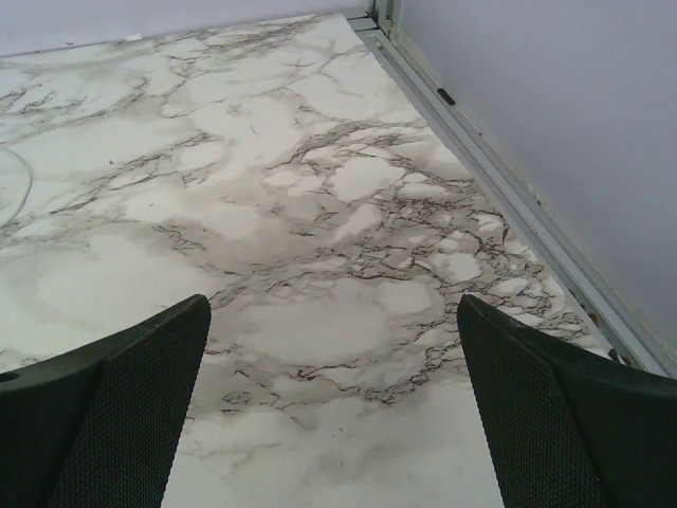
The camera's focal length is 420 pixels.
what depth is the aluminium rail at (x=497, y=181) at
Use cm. 31.7 centimeters
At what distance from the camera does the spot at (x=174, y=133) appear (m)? 0.331 meters
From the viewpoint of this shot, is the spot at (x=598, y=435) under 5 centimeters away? no
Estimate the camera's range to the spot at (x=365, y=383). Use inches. 8.5 inches
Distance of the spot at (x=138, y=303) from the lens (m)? 0.240 meters
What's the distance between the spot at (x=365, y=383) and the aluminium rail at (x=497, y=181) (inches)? 7.6 inches
